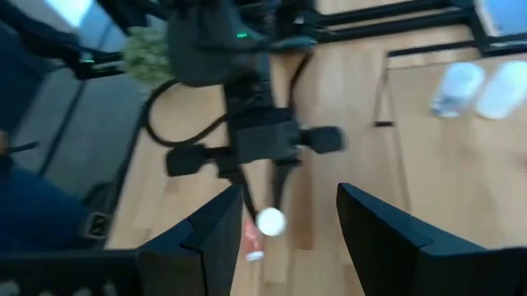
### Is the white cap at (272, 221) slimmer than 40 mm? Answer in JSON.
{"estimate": true}

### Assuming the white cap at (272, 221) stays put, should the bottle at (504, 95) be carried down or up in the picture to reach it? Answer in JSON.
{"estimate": "down"}

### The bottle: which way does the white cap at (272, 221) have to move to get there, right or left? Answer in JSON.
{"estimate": "right"}

